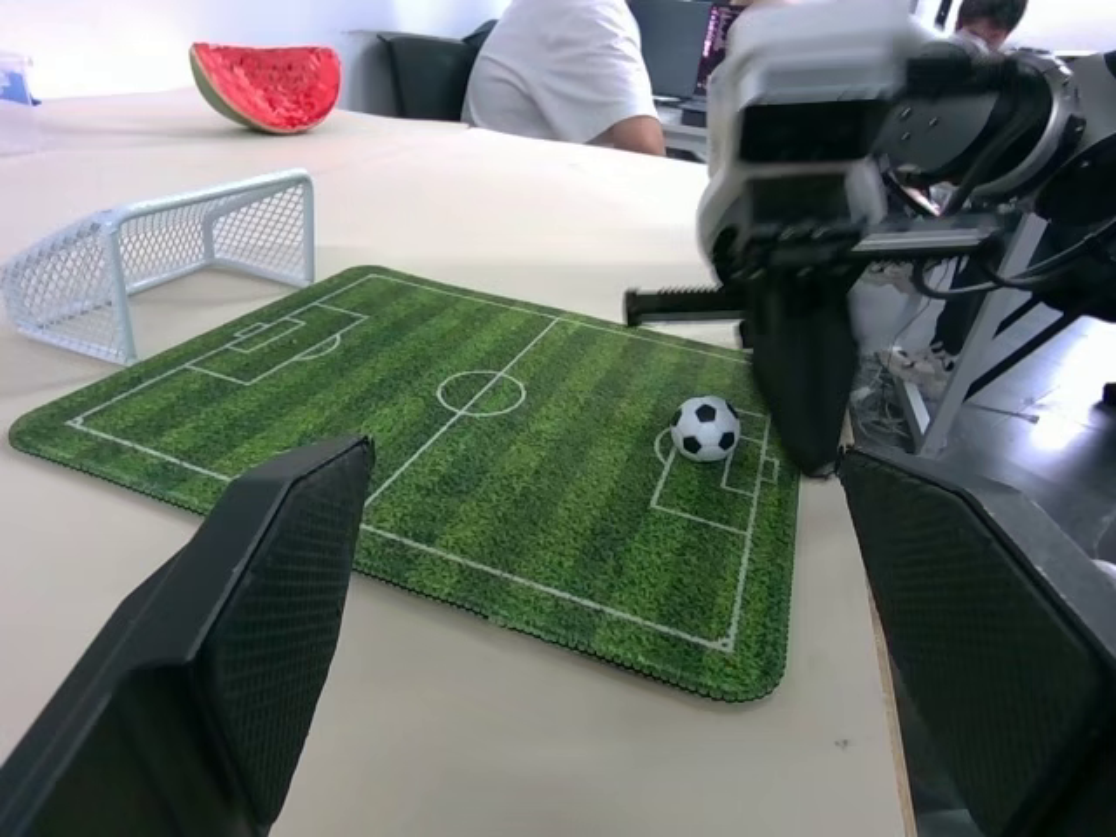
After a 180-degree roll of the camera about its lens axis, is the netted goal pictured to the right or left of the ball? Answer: right
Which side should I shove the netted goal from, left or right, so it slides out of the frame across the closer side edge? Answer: right
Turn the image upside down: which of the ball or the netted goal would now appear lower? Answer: the netted goal
